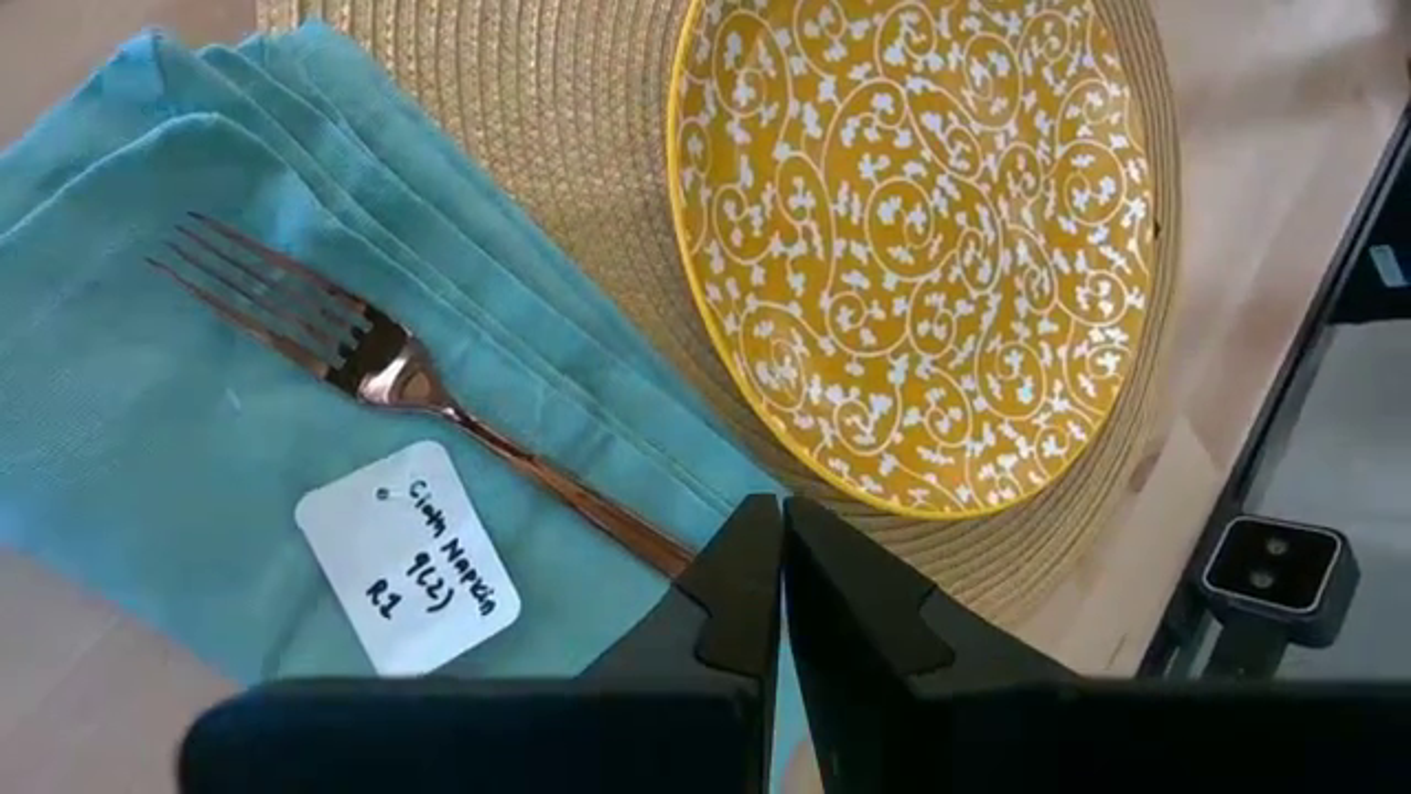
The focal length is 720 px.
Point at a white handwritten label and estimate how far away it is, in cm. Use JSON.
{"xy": [408, 559], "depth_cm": 17.3}
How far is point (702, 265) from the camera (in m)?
0.195
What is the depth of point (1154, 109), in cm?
32.6
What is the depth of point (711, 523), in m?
0.211
